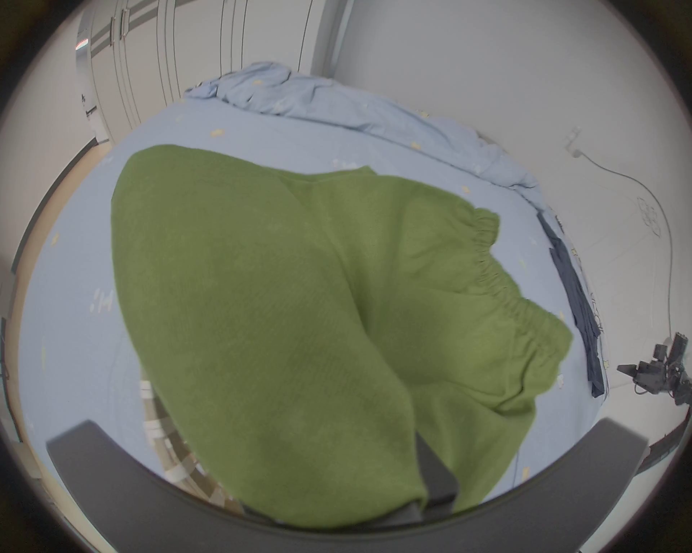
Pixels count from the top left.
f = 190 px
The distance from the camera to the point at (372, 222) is 0.106 m.
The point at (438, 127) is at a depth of 0.446 m.
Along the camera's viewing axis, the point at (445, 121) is 0.547 m out.
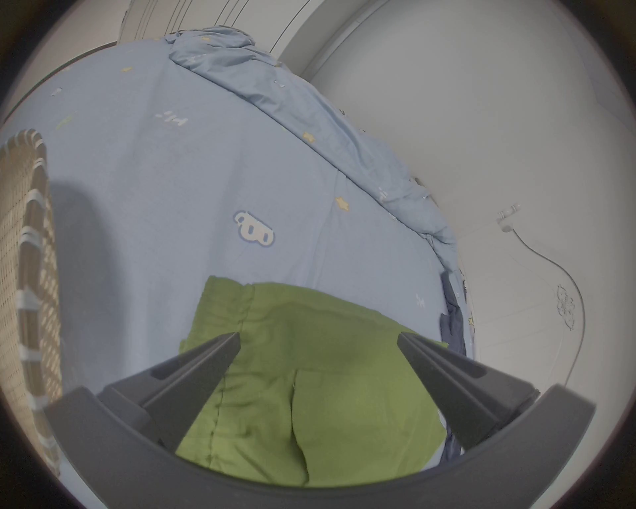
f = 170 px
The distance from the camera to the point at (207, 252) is 0.146 m.
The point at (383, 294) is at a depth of 0.296 m.
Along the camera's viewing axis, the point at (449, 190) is 1.274 m out.
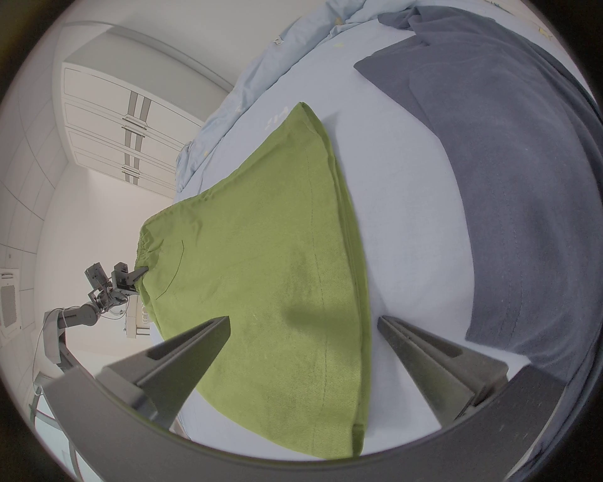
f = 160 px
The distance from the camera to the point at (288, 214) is 0.125 m.
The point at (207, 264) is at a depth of 0.187 m.
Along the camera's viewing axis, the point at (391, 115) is 0.099 m out.
